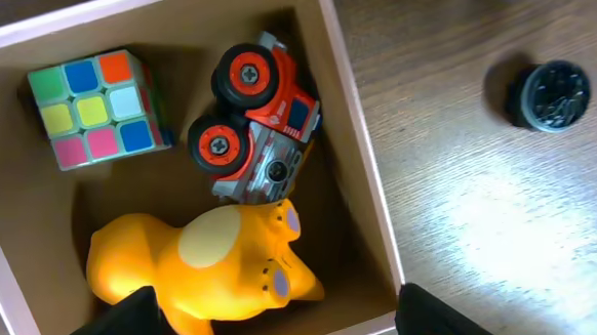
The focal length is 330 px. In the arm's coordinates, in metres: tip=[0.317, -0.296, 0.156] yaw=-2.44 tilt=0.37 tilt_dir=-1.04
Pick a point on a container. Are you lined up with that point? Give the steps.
Container: pixel (373, 184)
Going straight down, the gripper lands at: (270, 229)
Error right in the picture ≈ 0.049 m
Error up in the picture ≈ 0.028 m
Picture right, in the arm's axes = (cos(yaw), sin(yaw)) = (cos(-2.44), sin(-2.44)) = (-0.764, -0.645)
Picture up, in the arm's axes = (-sin(yaw), cos(yaw)) = (0.645, -0.764)
Move = error right · picture right + error up · picture up = 0.049 · (-0.764, -0.645) + 0.028 · (0.645, -0.764) = (-0.019, -0.053) m
New position = tip + move = (0.317, -0.296) + (-0.019, -0.053) = (0.298, -0.349) m
Distance to move = √((-0.019)² + (-0.053)²) = 0.056 m
Lined up (within 0.02 m)? 0.056 ≥ 0.02, so no
